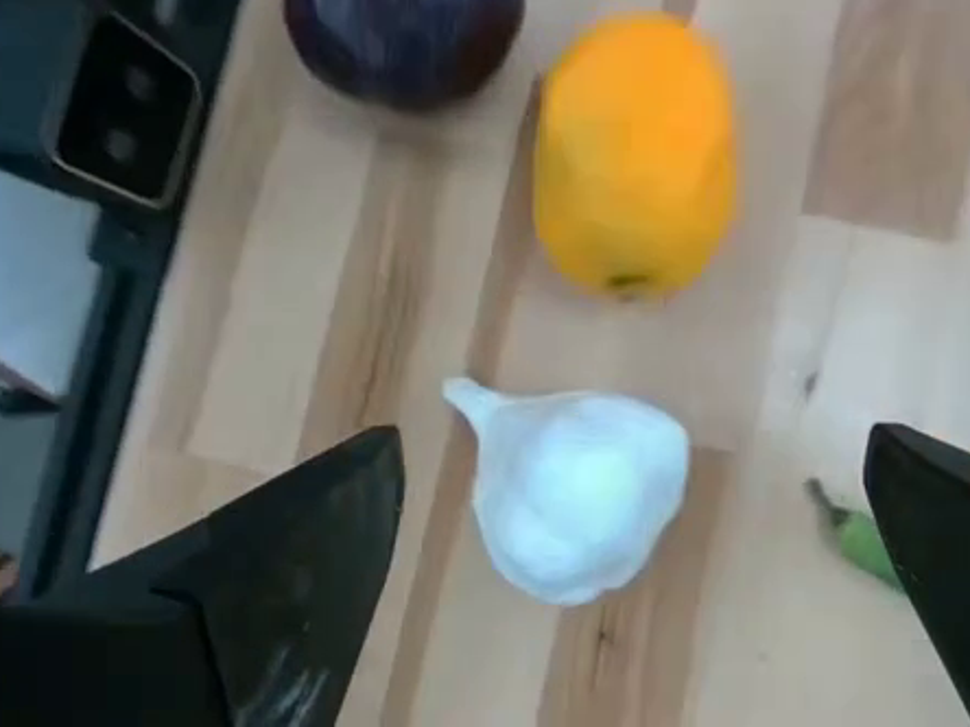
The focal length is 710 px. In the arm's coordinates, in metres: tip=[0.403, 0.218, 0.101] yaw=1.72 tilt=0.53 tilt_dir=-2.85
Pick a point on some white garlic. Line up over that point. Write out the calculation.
White garlic: at (584, 450)
Going straight down, the gripper lands at: (640, 456)
Offset right in the image ≈ -0.013 m
Offset up in the image ≈ 0.001 m
Image right, in the arm's axes = (cos(yaw), sin(yaw)) = (cos(1.72), sin(1.72)) = (-0.149, 0.989)
Image up, in the arm's axes = (-sin(yaw), cos(yaw)) = (-0.989, -0.149)
Move = offset right · image right + offset up · image up = -0.013 · (-0.149, 0.989) + 0.001 · (-0.989, -0.149) = (0.001, -0.013) m
Target = tip + move = (0.403, 0.218) + (0.001, -0.013) = (0.404, 0.205) m
Length of the move = √(0.001² + (-0.013)²) = 0.013 m
Lined up to begin with (within 0.02 m)? 0.013 < 0.02, so yes
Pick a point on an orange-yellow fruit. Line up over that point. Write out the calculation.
Orange-yellow fruit: at (636, 134)
Going straight down, the gripper lands at: (640, 456)
Offset right in the image ≈ 0.000 m
Offset up in the image ≈ 0.073 m
Image right, in the arm's axes = (cos(yaw), sin(yaw)) = (cos(1.72), sin(1.72)) = (-0.149, 0.989)
Image up, in the arm's axes = (-sin(yaw), cos(yaw)) = (-0.989, -0.149)
Move = offset right · image right + offset up · image up = 0.000 · (-0.149, 0.989) + 0.073 · (-0.989, -0.149) = (-0.072, -0.011) m
Target = tip + move = (0.403, 0.218) + (-0.072, -0.011) = (0.331, 0.207) m
Length of the move = √((-0.072)² + (-0.011)²) = 0.073 m
Lined up to begin with (within 0.02 m)? 0.073 ≥ 0.02, so no
